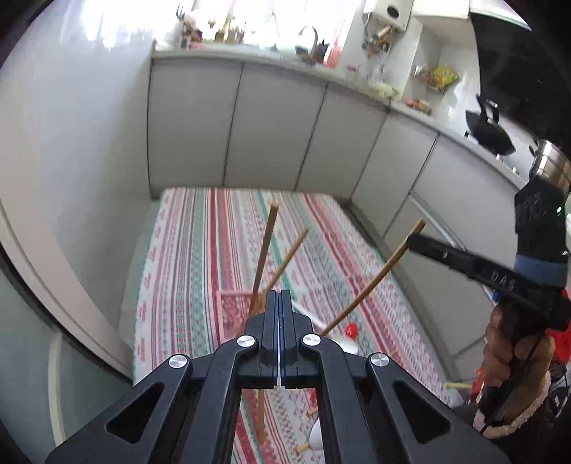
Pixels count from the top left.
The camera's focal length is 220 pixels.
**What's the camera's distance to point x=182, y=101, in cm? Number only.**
74.3

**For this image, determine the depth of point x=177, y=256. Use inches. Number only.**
17.5

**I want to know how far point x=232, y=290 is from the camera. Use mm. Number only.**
420

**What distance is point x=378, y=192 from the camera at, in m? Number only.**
1.137

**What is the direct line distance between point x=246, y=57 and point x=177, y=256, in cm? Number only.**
82.8

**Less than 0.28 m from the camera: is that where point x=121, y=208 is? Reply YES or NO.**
NO

